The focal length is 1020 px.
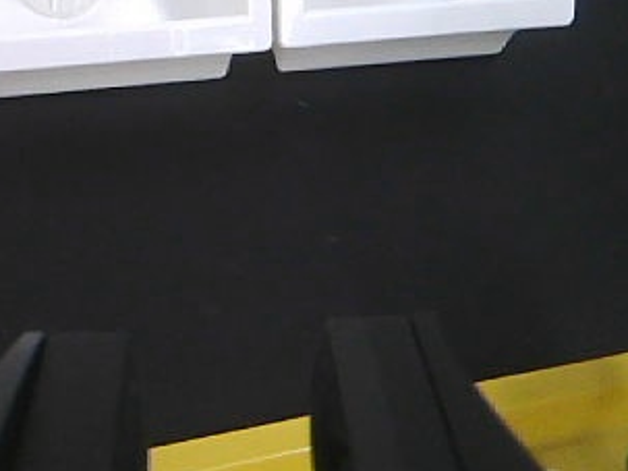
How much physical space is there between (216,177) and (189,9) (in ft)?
0.333

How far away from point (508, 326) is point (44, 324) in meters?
0.218

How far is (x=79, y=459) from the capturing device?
9.3 cm

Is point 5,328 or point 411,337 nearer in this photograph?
point 411,337

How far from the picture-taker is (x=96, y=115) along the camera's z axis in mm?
518

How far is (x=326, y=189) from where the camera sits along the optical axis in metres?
0.523

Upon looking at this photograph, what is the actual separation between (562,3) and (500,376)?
0.624 feet

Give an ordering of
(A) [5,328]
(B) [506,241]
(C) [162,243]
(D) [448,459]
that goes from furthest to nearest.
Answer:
1. (B) [506,241]
2. (C) [162,243]
3. (A) [5,328]
4. (D) [448,459]

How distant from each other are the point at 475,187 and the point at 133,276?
0.185m

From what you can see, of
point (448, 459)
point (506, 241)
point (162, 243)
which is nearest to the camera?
point (448, 459)

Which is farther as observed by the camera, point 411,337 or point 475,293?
point 475,293

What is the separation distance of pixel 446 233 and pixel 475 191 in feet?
0.104

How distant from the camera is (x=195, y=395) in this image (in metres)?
0.459

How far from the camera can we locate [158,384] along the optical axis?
45.8 centimetres

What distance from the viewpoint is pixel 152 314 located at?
0.473 metres

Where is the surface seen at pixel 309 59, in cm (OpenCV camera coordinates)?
(-0.2, -9.4, 54.3)

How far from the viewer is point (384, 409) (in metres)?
0.101

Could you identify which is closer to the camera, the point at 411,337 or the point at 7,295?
the point at 411,337

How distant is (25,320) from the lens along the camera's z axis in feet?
1.509

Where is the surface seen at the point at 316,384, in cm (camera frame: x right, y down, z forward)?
(0.0, 1.6, 11.5)

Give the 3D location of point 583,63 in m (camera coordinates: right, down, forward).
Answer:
(0.154, -0.099, 0.597)

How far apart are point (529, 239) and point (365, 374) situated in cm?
43.9

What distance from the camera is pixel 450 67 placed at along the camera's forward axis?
0.576 meters
